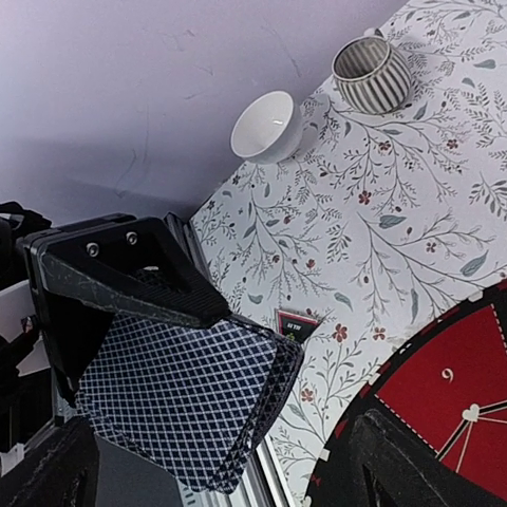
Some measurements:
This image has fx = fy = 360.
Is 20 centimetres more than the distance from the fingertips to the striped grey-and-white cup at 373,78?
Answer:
No.
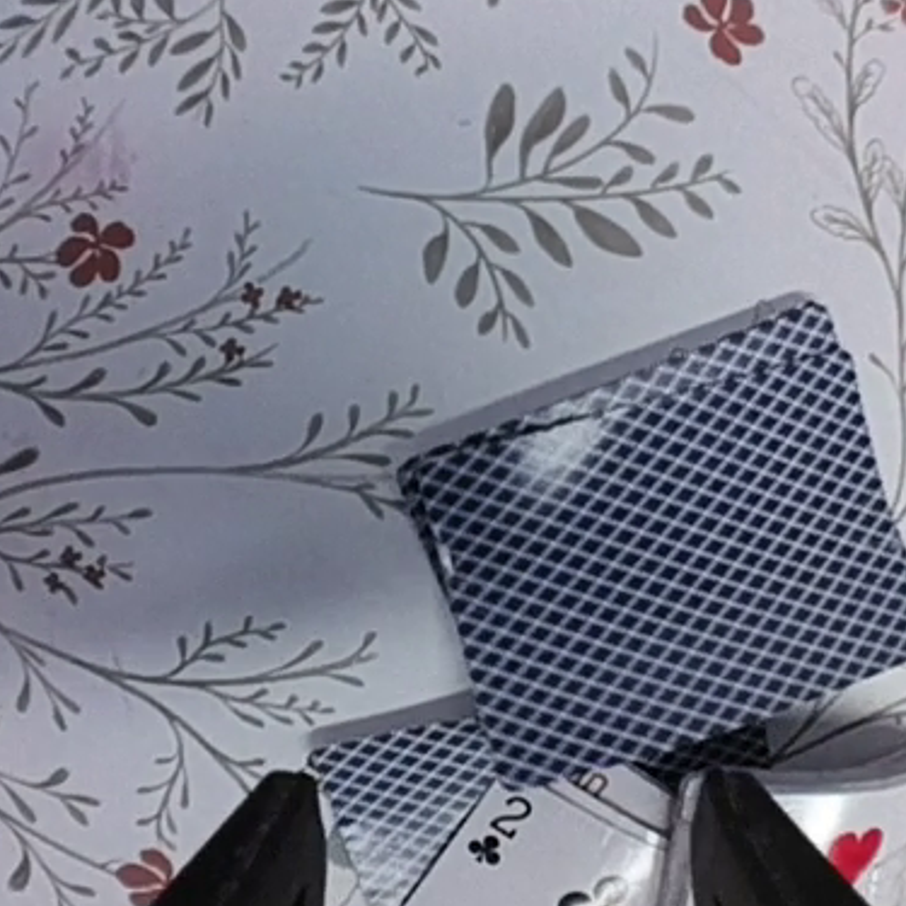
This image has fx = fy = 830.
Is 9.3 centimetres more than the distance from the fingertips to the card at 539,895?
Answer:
Yes.
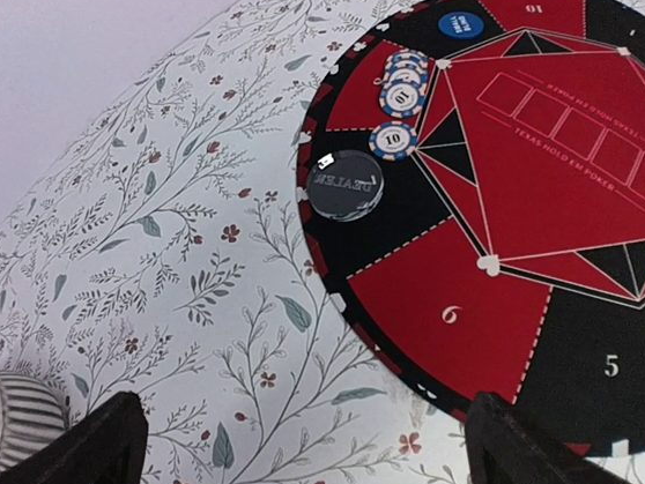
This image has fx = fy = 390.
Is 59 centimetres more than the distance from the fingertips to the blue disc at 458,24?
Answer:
Yes.
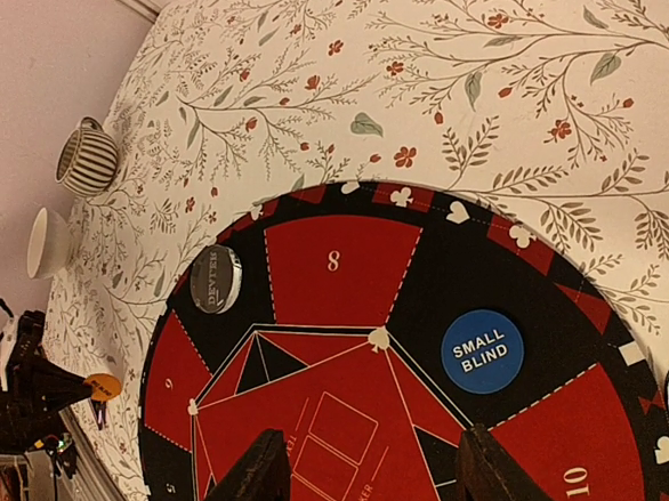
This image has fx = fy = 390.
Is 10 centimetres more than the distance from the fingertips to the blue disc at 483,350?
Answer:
No.
